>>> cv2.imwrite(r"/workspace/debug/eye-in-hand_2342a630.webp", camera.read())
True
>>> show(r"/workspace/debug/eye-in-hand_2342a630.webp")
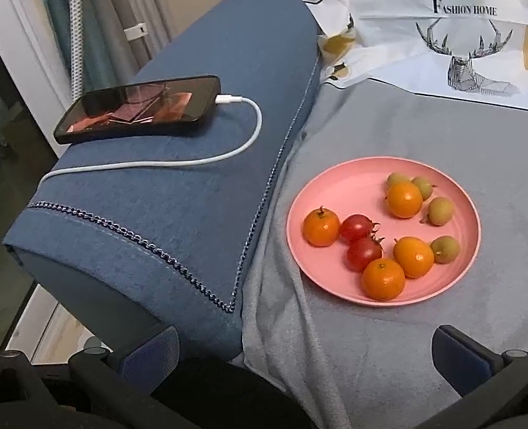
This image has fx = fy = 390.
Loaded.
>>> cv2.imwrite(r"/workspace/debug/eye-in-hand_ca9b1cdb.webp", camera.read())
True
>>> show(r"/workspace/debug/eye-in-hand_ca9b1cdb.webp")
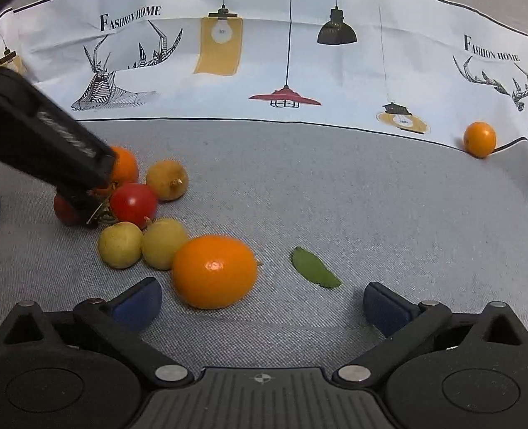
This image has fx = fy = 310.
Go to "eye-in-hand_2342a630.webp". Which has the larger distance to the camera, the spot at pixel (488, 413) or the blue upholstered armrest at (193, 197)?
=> The blue upholstered armrest at (193, 197).
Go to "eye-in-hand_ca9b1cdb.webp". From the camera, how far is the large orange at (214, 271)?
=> ~134 millimeters.
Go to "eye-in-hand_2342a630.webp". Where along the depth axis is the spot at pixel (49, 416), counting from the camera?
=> ~61 millimeters.
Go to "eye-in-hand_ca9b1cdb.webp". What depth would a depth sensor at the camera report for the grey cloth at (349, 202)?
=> ~207 millimeters.
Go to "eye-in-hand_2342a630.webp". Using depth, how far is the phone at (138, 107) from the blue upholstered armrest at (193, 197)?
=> ~109 millimeters.
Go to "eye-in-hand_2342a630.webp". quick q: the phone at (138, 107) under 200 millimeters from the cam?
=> No.
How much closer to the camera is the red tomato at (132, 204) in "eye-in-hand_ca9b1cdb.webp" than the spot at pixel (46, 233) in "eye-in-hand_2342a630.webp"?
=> 91 millimeters.
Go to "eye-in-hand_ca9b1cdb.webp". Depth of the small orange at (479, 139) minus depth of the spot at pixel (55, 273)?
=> ~111 millimeters.
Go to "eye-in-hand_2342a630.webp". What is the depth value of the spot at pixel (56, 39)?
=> ~778 millimeters.
